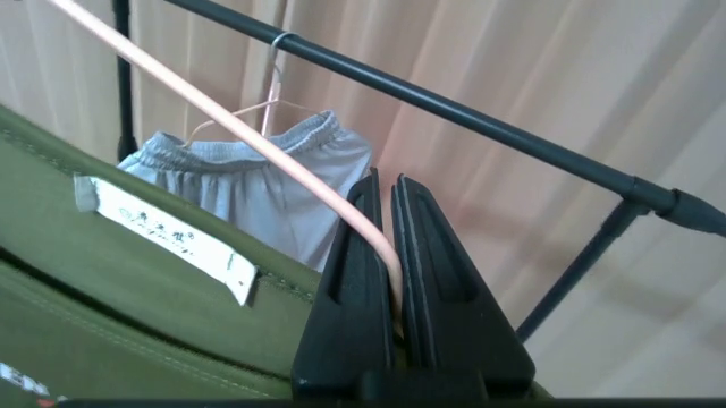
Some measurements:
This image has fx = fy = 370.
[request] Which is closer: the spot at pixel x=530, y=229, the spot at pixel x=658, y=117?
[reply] The spot at pixel x=658, y=117
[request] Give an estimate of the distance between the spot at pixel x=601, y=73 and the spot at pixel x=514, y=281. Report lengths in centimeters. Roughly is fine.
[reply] 44 cm
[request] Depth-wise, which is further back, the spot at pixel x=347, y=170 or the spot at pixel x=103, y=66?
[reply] The spot at pixel x=103, y=66
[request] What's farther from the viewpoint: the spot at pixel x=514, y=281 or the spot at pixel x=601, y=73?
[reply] The spot at pixel x=514, y=281
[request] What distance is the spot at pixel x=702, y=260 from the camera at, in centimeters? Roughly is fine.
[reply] 66 cm
